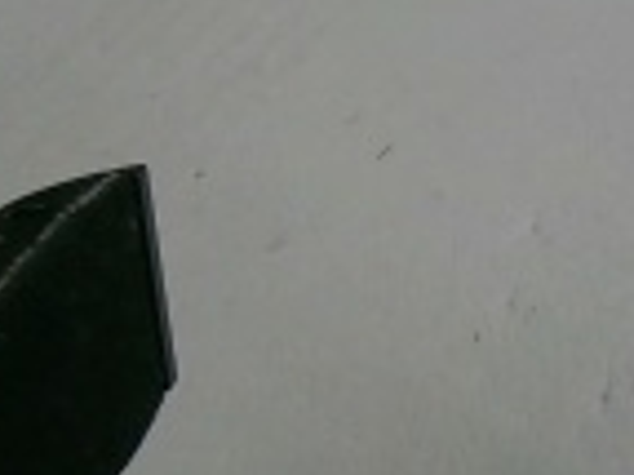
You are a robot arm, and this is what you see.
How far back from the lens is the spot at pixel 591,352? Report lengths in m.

0.176 metres, roughly.

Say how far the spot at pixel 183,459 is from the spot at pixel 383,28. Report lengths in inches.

Around 4.8 inches.

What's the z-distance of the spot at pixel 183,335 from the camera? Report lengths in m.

The spot at pixel 183,335 sits about 0.207 metres away.

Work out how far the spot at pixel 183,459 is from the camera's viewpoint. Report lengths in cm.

The camera is 18.9 centimetres from the spot at pixel 183,459.

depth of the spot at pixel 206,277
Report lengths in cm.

The spot at pixel 206,277 sits about 21.5 centimetres away.

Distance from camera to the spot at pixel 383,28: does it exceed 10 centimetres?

yes

